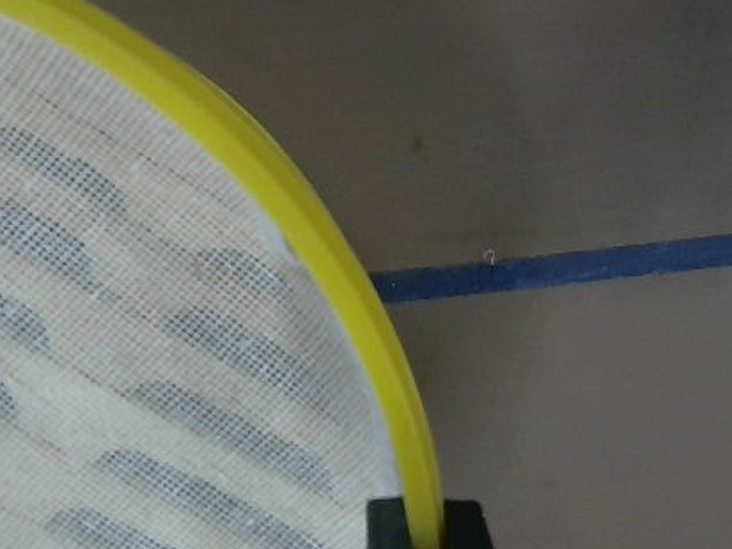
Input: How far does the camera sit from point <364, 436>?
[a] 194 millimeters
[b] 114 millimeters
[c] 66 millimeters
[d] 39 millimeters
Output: a
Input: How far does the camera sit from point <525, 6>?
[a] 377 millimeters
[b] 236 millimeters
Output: b
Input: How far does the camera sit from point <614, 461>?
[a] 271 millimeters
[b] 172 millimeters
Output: a
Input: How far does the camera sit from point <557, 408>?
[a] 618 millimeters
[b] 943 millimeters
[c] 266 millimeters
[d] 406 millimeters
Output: c
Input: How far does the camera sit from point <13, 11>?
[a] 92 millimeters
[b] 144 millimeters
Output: b
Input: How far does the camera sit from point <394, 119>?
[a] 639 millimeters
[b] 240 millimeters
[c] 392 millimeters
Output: b
